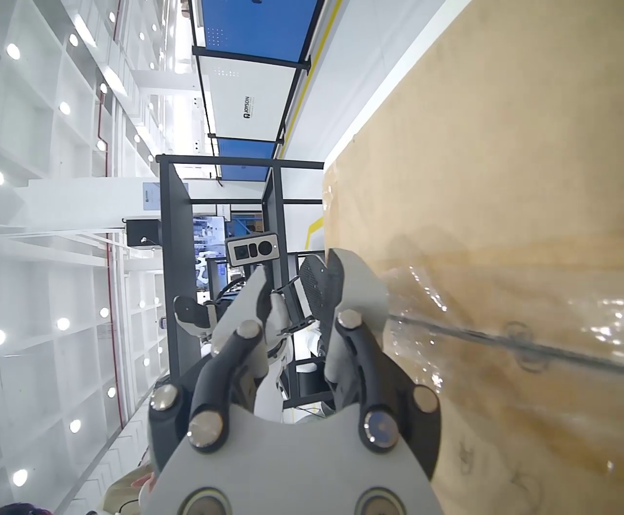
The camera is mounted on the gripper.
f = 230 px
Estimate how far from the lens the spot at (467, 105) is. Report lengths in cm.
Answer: 7.6 centimeters
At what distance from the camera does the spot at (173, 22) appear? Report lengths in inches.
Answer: 167.8 inches
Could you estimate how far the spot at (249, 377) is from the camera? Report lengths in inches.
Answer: 3.1 inches
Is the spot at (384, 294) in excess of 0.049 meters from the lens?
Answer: yes
